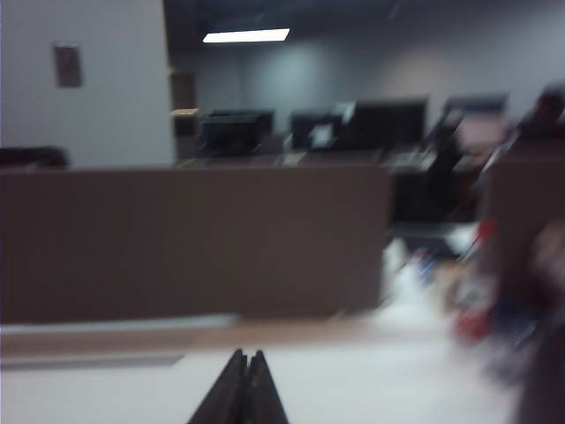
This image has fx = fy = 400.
How far is the surface at (485, 20) from where the picture was taken? (in feet) Reply in plain English.
Answer: It's roughly 15.5 ft from the lens.
What's the camera depth reading for the surface at (225, 255)? (in feet) Reply in plain English.
Answer: The depth is 2.8 ft.
distance camera the surface at (401, 20)
(in feet) Reply in plain English.
Answer: About 16.9 ft.
